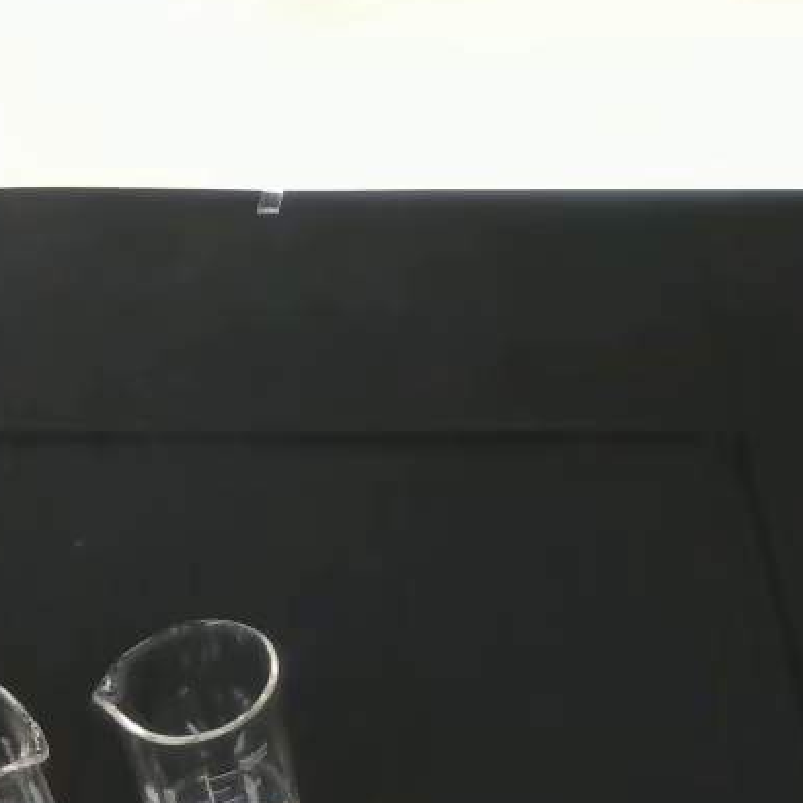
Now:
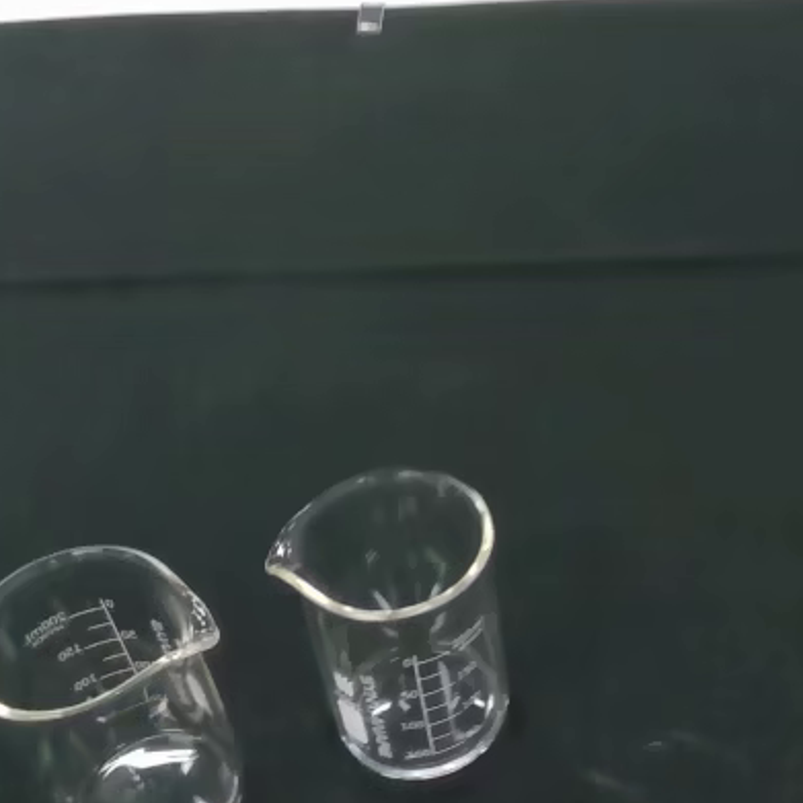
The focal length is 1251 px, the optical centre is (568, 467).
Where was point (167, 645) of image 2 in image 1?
[13, 758]
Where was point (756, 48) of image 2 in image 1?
[598, 246]
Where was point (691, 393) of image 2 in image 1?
[493, 551]
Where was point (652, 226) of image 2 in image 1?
[484, 403]
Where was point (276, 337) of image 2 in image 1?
[149, 489]
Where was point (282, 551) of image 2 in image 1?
[108, 685]
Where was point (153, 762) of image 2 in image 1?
out of view
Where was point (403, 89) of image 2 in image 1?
[291, 269]
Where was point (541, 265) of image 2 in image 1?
[385, 434]
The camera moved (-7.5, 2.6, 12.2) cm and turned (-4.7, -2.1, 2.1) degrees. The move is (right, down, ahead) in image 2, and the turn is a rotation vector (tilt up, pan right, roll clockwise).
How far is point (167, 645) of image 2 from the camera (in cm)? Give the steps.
Same point in image 1: (13, 758)
Lens distortion: too large to triangulate
Depth by eye ≈ 43.7 cm
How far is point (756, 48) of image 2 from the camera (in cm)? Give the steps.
Same point in image 1: (598, 246)
Lens distortion: small
With the camera's turn undone = (598, 246) rotated by (4.7, 2.1, -2.1) degrees = (635, 136)
Parallax in x = 635 - 756 = -121 px
Pixels from centre = 635 - 568 = 67 px
Depth = (focal length × move right - pixels from centre × move ahead) / parallax = (1251 × (-7.5) - 67 × 12.2) / (-121) = (-9382.5 - 817.4) / (-121) = -10199.9 / (-121) = 84.3 cm
